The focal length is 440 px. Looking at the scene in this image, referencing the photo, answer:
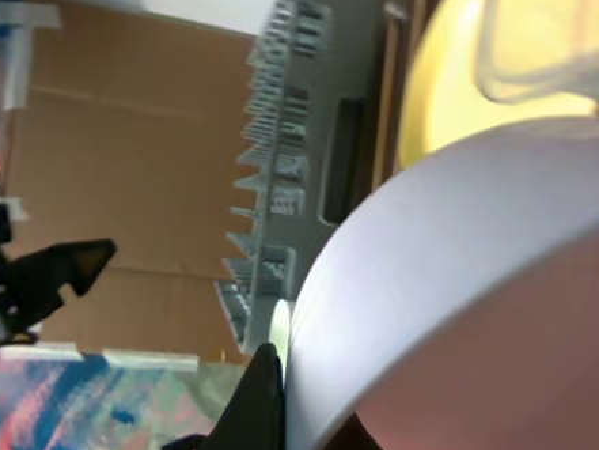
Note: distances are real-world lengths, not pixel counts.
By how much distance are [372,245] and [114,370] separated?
1119mm

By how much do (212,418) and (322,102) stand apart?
2.937 feet

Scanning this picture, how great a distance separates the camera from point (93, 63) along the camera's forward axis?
969 millimetres

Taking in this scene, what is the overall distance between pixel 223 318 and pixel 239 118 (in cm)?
49.2

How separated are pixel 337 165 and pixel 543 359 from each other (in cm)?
41.1

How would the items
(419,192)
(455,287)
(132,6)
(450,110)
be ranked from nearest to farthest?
(455,287)
(419,192)
(450,110)
(132,6)

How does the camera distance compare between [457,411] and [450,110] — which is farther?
[450,110]

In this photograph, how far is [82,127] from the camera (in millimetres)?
971

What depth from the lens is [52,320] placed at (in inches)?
38.84

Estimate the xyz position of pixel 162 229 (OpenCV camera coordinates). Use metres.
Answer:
(-0.325, 0.009, 1.032)

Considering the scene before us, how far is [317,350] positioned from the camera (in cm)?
7.2

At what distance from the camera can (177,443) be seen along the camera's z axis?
55.4cm

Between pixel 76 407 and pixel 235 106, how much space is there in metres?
0.81

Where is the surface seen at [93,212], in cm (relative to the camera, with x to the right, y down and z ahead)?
(-47.3, -2.8, 98.8)

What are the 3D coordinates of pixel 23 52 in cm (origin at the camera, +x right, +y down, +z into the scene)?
(-61.2, -38.3, 93.9)

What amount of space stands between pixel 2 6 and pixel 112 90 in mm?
292

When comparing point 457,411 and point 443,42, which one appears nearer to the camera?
point 457,411

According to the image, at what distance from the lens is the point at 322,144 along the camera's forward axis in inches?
20.20

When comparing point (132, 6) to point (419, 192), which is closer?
point (419, 192)

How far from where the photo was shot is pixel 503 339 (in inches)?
4.70

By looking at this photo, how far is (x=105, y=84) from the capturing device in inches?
38.50

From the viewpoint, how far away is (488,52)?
0.458 feet

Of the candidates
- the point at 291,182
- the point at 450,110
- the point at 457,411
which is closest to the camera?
the point at 457,411
